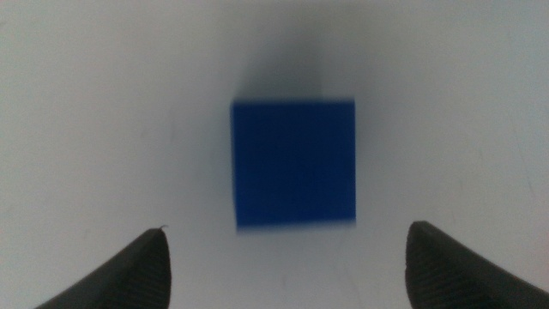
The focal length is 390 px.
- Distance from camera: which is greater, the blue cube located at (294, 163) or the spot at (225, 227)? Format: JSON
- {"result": "spot at (225, 227)"}
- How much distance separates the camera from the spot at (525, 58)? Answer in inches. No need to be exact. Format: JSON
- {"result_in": 9}
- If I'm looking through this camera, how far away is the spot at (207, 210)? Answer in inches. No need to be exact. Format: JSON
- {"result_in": 8}
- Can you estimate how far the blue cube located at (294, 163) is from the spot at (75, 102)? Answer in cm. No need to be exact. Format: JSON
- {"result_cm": 11}
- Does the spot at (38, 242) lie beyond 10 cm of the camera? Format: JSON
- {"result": true}
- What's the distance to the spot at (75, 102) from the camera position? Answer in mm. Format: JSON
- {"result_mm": 188}
